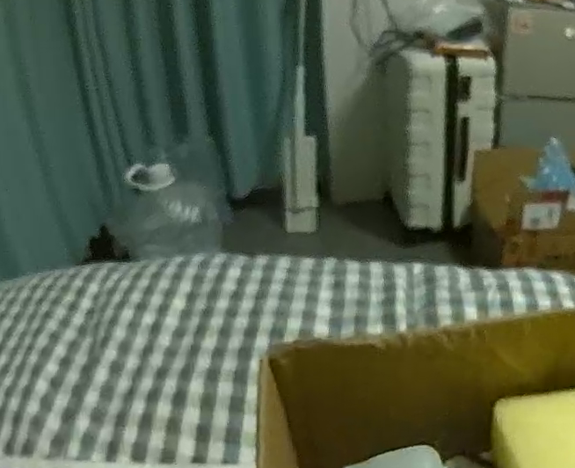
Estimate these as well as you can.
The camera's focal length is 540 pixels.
Prompt: Find a cardboard box. Give the pixel, then the depth in centimeters. Answer missing if you can't see it.
Response: 390,383, 21 centimeters

